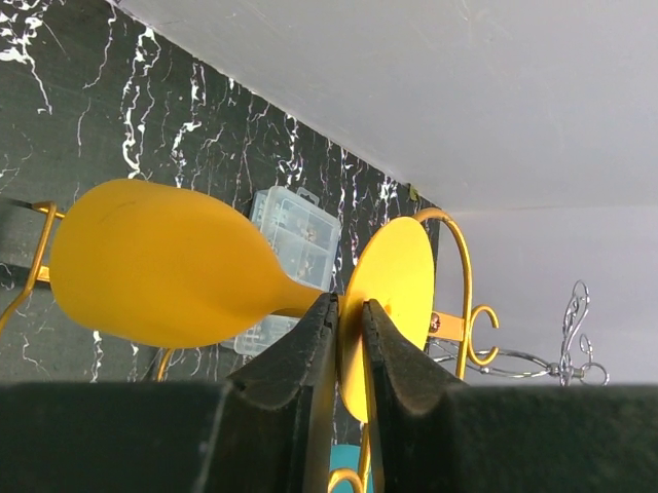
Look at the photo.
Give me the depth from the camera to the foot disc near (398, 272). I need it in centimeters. About 16.0 cm from the camera.
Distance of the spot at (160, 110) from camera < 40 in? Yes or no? Yes
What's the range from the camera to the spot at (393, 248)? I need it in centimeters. Close to 15.2 cm.
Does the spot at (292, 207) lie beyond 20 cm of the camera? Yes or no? Yes
